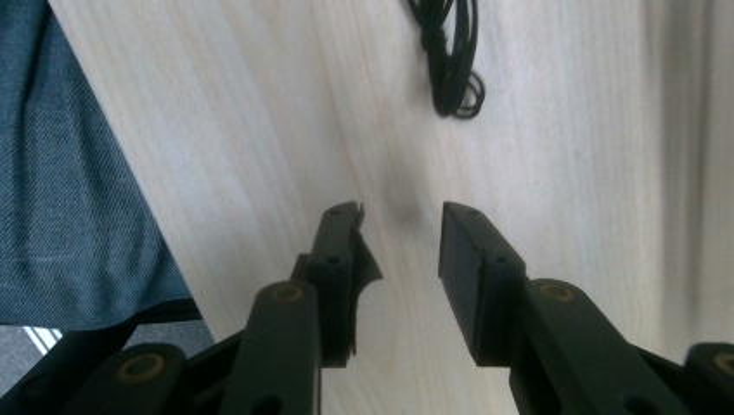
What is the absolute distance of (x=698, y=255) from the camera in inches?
4.99

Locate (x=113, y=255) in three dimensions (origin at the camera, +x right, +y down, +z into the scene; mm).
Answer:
(-116, 22, 172)

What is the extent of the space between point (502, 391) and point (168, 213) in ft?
0.46

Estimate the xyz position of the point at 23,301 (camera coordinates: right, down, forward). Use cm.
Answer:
(-16.3, 4.5, 17.8)

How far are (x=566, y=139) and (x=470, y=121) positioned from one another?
0.101ft

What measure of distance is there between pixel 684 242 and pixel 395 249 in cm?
9.7

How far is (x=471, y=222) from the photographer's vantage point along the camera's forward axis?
0.09 m

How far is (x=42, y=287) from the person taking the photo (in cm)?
17.4

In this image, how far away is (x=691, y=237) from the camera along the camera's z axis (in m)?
0.12

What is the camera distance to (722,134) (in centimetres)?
11.4

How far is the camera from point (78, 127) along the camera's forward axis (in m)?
0.16

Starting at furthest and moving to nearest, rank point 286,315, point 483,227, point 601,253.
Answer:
point 601,253 > point 483,227 > point 286,315

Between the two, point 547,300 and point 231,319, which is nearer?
point 547,300

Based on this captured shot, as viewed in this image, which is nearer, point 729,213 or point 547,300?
point 547,300

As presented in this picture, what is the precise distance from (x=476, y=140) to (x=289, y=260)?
0.242ft

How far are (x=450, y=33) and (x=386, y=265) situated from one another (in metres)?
0.08

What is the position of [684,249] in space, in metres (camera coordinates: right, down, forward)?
(0.108, 0.014, 0.126)

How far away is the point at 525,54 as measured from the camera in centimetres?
10.8

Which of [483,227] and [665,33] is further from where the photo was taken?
[665,33]

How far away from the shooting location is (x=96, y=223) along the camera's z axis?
166mm

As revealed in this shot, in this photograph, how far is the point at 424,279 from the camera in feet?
0.43

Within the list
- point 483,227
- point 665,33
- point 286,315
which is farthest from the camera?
point 665,33

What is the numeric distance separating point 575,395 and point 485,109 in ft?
0.28
